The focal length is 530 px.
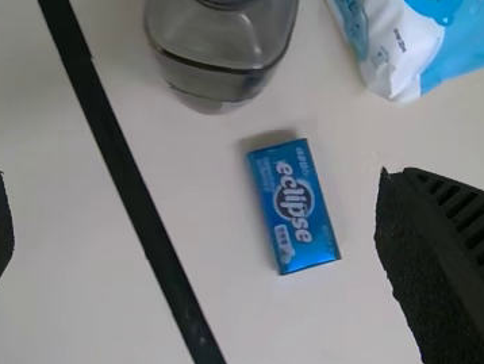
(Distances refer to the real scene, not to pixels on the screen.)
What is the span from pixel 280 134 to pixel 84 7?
6.18 inches

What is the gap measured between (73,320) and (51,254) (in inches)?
1.67

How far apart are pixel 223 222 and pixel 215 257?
0.023 m

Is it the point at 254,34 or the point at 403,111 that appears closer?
the point at 254,34

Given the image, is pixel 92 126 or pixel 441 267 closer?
pixel 441 267

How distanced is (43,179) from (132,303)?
97 millimetres

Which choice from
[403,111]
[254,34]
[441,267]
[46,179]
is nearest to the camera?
[441,267]

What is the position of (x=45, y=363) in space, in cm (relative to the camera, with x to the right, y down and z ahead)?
(-12.1, 11.1, 32.9)

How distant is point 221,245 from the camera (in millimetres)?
344

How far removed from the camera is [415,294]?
0.096m

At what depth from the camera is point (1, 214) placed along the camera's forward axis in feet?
0.371

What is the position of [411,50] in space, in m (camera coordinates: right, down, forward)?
(0.103, -0.080, 0.321)

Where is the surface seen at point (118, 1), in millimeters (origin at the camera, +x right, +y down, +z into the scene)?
(-84, -122, 351)

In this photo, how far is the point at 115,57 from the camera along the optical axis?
0.348 metres

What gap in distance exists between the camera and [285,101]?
354 millimetres

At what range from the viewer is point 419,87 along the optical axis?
0.326 meters

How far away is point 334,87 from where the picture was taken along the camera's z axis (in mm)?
358

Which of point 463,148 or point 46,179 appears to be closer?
point 46,179

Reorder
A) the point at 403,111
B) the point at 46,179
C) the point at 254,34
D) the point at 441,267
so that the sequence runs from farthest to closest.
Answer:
the point at 403,111 → the point at 46,179 → the point at 254,34 → the point at 441,267

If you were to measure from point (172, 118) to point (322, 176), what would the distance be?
106mm

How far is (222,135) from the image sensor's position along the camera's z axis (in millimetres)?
349

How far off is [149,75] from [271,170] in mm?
104

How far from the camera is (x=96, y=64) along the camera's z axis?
34.6 cm
